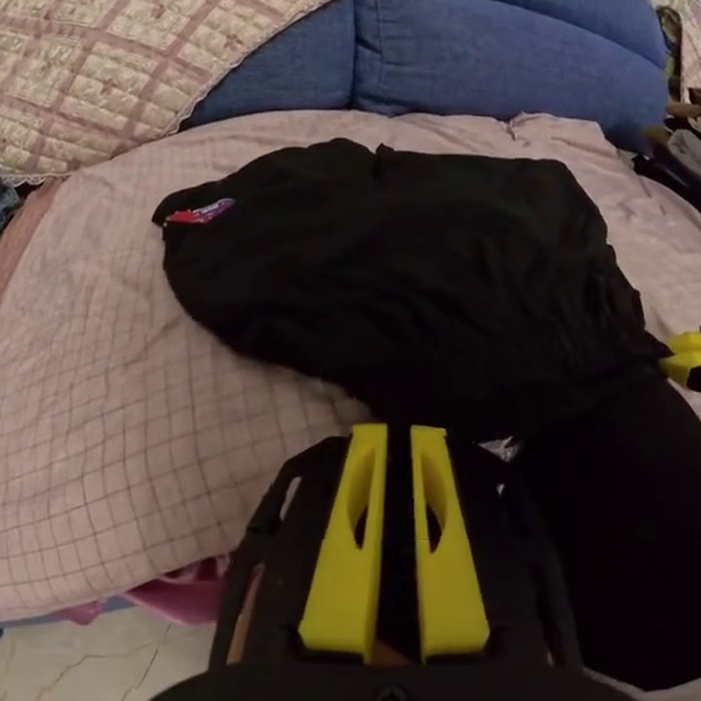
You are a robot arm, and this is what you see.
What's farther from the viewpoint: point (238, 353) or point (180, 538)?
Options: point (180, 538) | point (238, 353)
point (238, 353)
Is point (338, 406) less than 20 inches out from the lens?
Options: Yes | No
Yes
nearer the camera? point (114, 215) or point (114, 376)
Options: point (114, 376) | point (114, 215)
point (114, 376)
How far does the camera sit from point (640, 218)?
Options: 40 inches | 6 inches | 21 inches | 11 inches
21 inches
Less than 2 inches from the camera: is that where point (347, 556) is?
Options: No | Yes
No
